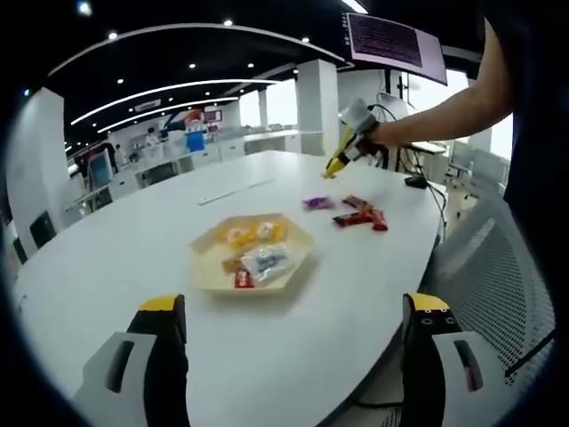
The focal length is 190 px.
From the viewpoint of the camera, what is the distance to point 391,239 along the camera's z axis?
1.115 feet

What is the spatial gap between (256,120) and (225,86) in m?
1.782

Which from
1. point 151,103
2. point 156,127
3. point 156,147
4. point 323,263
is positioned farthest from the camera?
point 156,127

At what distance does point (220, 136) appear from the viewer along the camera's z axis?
378.9 centimetres

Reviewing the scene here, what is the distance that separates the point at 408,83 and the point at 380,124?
57.82 inches

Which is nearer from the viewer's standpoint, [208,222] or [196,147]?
[208,222]

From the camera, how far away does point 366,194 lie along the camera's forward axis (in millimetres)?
540

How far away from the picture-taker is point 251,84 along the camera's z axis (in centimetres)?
499.0

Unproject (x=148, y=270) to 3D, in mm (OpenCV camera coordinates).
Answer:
(-286, 108, 278)

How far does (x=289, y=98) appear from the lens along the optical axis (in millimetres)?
4874

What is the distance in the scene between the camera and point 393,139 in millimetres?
366

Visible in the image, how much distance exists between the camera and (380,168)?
0.807m

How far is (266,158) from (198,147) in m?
1.667

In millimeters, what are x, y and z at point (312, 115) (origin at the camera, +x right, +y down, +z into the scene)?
(470, -2407, 4014)

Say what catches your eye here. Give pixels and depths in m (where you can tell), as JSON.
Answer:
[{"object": "desk", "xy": [133, 240], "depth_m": 0.372}, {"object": "purple packet", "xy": [317, 203], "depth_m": 0.475}, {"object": "pale yellow hexagonal tray", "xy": [252, 252]}]

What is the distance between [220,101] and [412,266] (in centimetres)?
707.6

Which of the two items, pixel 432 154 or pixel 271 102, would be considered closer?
pixel 432 154

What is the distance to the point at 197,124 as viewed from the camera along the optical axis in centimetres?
491.3
